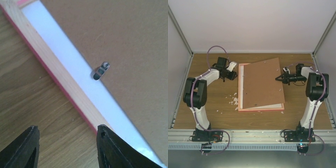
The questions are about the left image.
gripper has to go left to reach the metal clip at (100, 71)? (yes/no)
No
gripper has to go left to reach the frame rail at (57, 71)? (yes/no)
Yes
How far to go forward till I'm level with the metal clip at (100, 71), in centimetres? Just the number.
8.5
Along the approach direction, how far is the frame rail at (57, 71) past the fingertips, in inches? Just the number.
2.6
